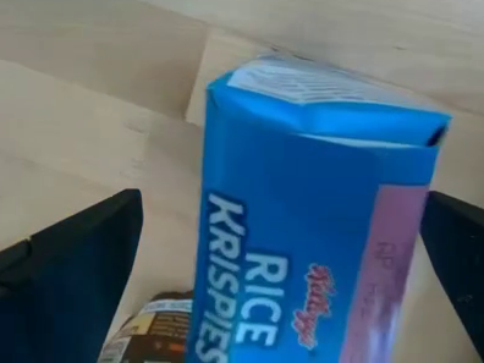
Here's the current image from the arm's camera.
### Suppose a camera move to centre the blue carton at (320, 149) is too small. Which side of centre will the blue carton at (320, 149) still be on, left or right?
Right.

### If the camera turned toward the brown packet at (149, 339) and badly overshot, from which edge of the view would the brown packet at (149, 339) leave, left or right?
Right.

